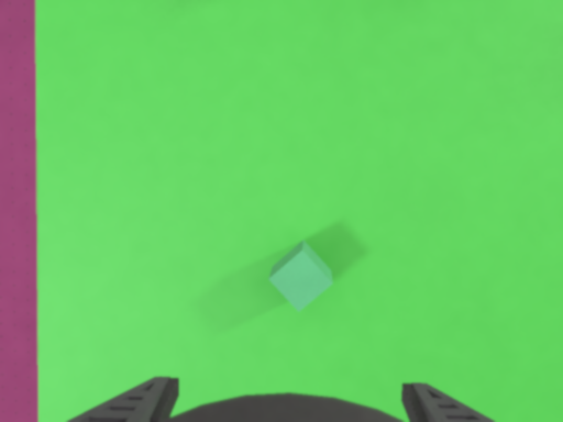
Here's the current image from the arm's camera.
The scene depth at the cube near [300, 276] is 0.227 m.
From the viewpoint of this photo, the surface at [351, 1] is 0.226 m away.
The surface at [203, 114] appears at a camera distance of 0.239 m.
The distance from the surface at [351, 1] to the cube near [300, 276] is 0.133 m.
The photo places the surface at [195, 347] at a depth of 0.260 m.
The distance between the lens and the surface at [131, 12] is 0.233 m.
